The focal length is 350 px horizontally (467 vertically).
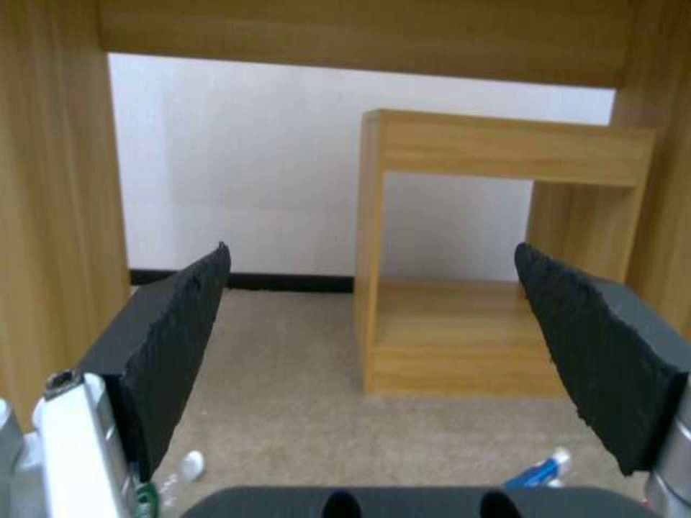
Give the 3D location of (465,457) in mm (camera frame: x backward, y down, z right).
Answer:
(-658, 287, 226)

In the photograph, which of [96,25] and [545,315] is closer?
[545,315]

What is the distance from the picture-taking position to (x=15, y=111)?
579 mm

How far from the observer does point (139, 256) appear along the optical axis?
1191mm

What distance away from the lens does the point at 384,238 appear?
122.6 centimetres

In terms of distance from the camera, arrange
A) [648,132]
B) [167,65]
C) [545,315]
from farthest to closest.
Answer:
[167,65] > [648,132] > [545,315]

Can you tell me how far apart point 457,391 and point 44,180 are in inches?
35.67

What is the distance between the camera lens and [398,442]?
680mm

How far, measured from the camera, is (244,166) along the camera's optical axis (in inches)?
45.48

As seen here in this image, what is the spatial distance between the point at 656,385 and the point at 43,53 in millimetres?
892

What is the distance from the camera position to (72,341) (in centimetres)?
72.9

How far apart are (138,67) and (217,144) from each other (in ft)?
0.938

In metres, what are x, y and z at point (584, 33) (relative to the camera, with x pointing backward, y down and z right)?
(-0.848, -0.416, 0.589)

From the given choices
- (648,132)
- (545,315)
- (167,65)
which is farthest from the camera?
(167,65)

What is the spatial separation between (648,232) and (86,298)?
4.215 ft

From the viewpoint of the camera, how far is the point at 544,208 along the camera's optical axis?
40.34 inches

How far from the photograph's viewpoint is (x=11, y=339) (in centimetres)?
58.6

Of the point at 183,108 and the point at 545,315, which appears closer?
the point at 545,315

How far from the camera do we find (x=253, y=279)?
1217mm

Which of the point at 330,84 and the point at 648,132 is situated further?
the point at 330,84

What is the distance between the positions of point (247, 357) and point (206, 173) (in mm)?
525

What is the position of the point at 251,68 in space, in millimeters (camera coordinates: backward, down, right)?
(-1092, -449, -300)

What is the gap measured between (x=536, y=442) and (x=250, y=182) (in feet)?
3.184
